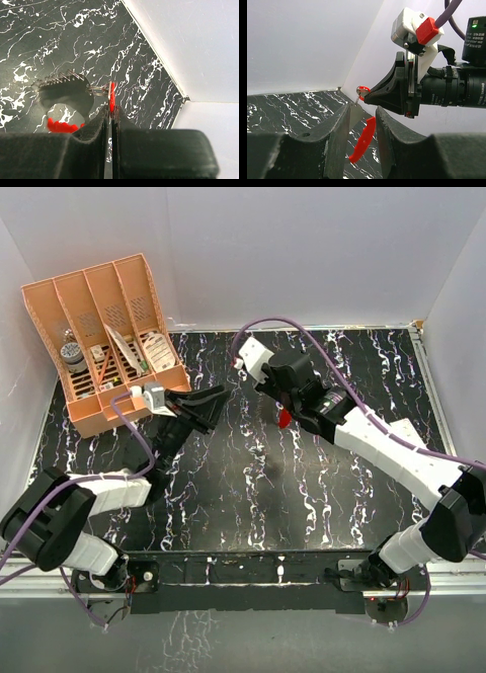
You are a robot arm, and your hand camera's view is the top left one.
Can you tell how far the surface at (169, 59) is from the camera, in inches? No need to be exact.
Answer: About 24 in.
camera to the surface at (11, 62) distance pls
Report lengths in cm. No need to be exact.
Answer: About 29 cm.
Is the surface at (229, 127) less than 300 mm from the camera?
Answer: No.
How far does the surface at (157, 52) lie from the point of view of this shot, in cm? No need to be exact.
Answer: About 58 cm.
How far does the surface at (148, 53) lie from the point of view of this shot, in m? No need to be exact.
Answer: About 0.55 m.
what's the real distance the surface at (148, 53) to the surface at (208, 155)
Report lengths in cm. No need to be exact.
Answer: About 55 cm.
